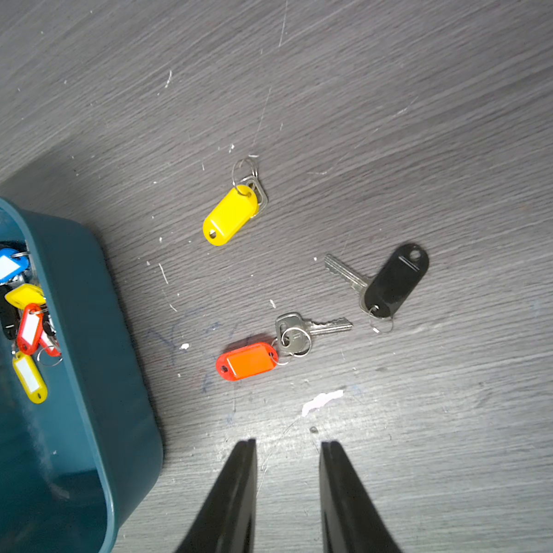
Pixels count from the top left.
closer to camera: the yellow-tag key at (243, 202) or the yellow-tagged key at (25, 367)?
yellow-tag key

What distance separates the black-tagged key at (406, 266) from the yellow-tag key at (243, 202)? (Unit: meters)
0.116

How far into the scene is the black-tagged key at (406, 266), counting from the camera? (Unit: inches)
7.6

